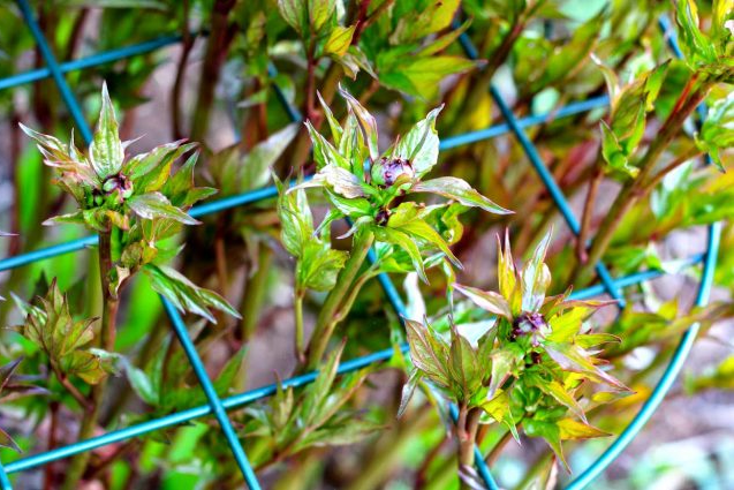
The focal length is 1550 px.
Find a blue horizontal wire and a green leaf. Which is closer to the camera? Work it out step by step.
Blue horizontal wire: at (259, 195), depth ~ 85.2 cm
Green leaf: at (459, 193), depth ~ 68.1 cm
Comparison: 68.1 < 85.2
Answer: green leaf
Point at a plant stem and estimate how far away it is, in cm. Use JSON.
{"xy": [643, 173], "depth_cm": 83.1}
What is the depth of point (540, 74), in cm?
96.1
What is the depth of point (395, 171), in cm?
68.6
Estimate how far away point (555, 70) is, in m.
0.955
